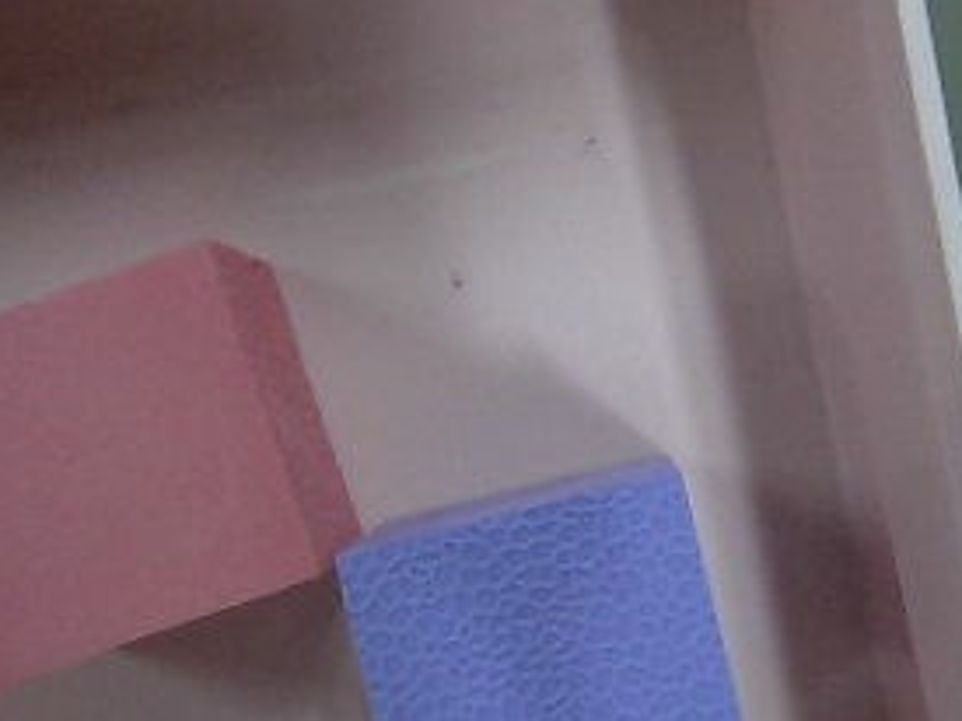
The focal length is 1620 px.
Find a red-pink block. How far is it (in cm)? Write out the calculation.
Location: (120, 467)
Edge pixels: (59, 291), (174, 626)
Size in the image = sqrt((174 - 59)^2 + (626 - 291)^2) = 354 px
Actual size ≈ 6.0 cm
Distance from the camera = focal length * actual size / size in the image = 1620 * 6.0 / 354 = 27.5 cm
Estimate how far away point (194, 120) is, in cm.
33.6
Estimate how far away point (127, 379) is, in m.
0.275
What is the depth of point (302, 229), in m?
0.336
